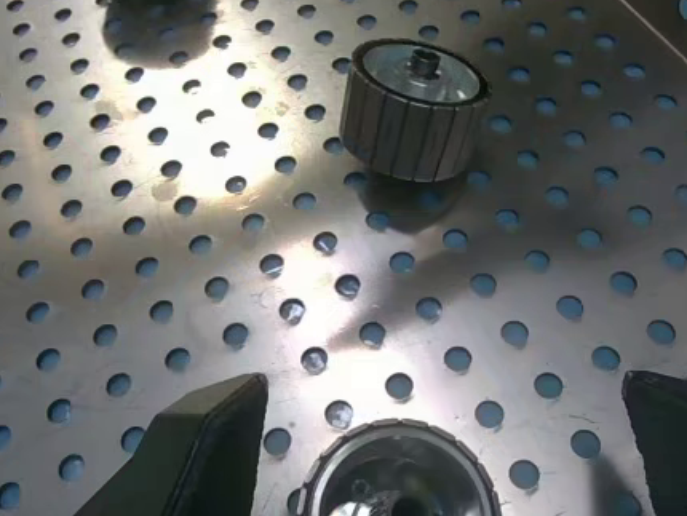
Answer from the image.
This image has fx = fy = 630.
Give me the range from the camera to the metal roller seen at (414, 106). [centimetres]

approx. 14.4 centimetres

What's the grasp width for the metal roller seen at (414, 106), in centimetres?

approx. 3.3 centimetres

